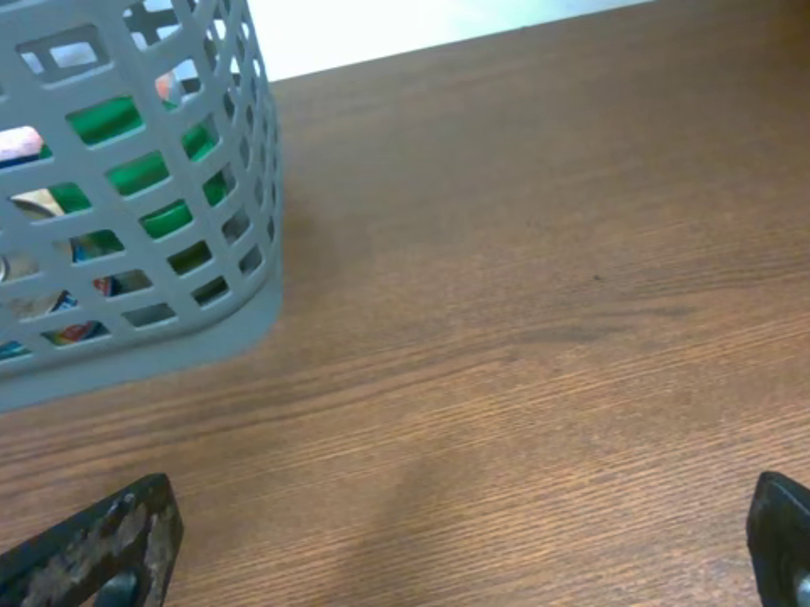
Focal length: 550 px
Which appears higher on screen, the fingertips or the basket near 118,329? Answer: the basket near 118,329
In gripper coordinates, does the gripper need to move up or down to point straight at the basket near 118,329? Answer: down
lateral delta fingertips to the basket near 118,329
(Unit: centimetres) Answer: left: 17.1 cm
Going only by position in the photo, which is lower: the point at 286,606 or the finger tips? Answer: the point at 286,606
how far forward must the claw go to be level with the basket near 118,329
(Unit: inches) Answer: 6.4 in
